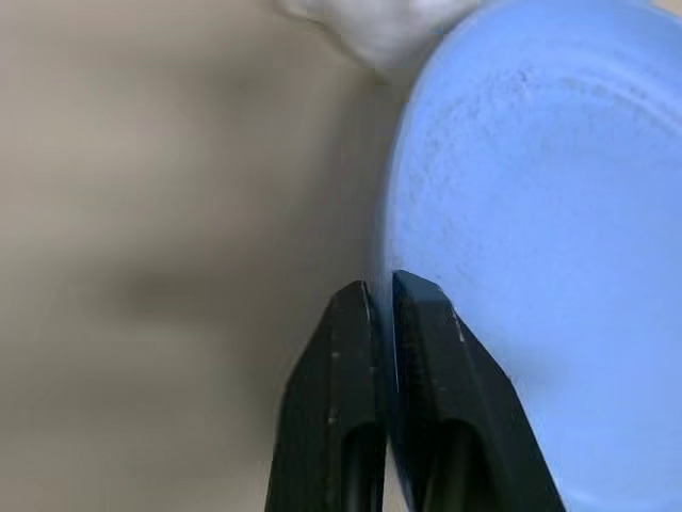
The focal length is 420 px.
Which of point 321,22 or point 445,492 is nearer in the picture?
point 445,492

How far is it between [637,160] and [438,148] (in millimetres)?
93

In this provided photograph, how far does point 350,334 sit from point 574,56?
0.141 metres

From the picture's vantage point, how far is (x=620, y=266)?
0.462 feet

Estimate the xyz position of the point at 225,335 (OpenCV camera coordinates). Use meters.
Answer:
(-0.029, 0.021, 0.112)

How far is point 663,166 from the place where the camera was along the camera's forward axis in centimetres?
16.3

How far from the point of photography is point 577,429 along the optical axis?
121 millimetres

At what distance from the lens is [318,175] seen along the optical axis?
0.127 m

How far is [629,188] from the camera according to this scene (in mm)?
154

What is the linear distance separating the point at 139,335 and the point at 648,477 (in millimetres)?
152

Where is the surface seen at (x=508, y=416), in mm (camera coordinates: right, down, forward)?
(25, 24, 62)

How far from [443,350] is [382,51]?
0.105 meters

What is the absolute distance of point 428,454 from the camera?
6.3 centimetres

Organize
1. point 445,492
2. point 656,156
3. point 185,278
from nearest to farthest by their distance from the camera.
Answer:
point 445,492 < point 185,278 < point 656,156

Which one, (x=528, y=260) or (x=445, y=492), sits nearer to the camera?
(x=445, y=492)

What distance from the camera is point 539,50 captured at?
141mm

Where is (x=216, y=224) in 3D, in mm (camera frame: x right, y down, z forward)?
(-34, -9, 119)

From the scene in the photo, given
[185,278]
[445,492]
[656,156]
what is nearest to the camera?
[445,492]

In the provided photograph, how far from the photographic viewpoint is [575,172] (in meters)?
0.144

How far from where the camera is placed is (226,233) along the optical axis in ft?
0.389

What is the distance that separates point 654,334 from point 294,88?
14.2 centimetres

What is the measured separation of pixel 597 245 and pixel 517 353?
5.2 centimetres

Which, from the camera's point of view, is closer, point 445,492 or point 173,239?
point 445,492
